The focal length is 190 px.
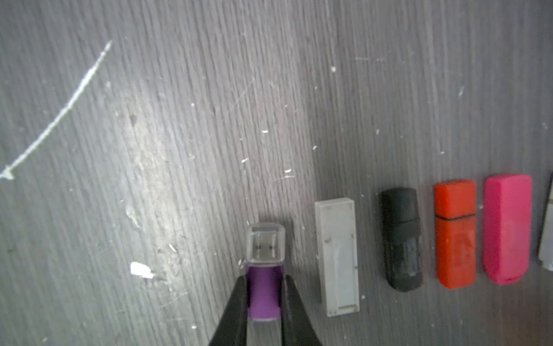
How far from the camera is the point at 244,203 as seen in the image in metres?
0.09

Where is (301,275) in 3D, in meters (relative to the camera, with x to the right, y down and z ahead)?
(0.013, 0.050, 0.103)

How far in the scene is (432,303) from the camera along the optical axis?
117mm

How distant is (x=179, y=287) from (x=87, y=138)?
0.252 ft

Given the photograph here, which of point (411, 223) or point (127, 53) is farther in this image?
point (411, 223)

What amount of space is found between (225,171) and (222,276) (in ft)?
0.16

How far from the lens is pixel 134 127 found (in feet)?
0.27

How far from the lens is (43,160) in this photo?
0.08 meters

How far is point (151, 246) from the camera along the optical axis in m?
0.09

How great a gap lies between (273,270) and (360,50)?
0.345 ft

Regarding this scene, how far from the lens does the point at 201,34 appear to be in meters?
0.08

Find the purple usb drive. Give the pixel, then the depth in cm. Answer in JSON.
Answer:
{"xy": [264, 289], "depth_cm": 8.8}

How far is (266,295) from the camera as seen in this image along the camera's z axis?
0.290ft

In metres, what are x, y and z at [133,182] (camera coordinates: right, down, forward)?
(-0.066, 0.004, 0.085)

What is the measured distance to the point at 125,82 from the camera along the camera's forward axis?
0.08m
